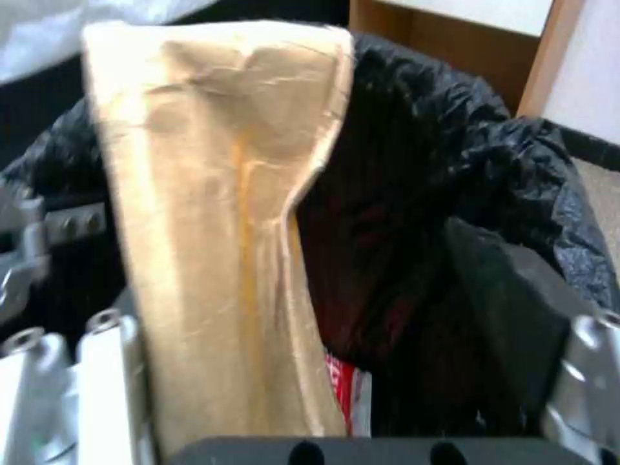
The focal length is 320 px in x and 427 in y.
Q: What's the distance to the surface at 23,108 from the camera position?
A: It's 37.9 cm away.
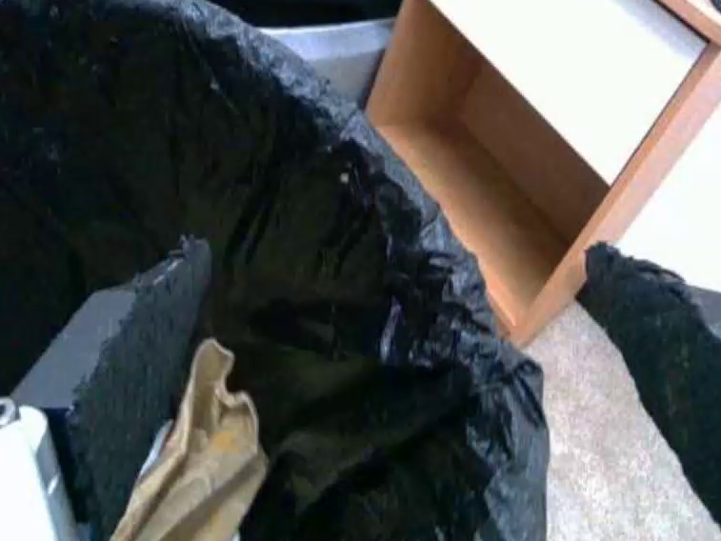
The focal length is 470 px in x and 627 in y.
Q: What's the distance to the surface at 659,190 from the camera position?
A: It's 80.7 cm away.
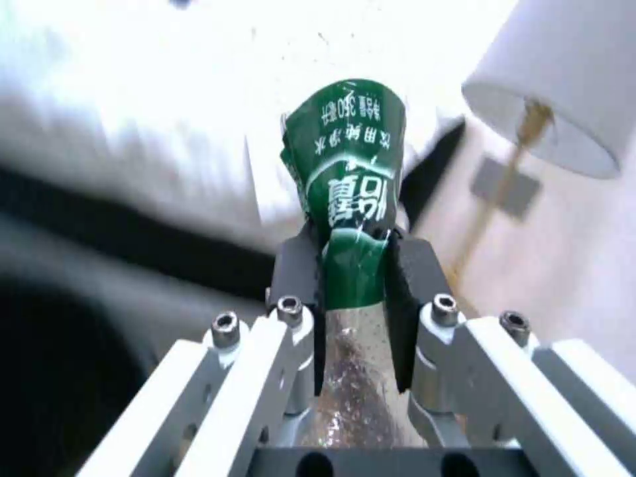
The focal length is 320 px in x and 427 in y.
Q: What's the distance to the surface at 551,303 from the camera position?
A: It's 74.2 cm away.
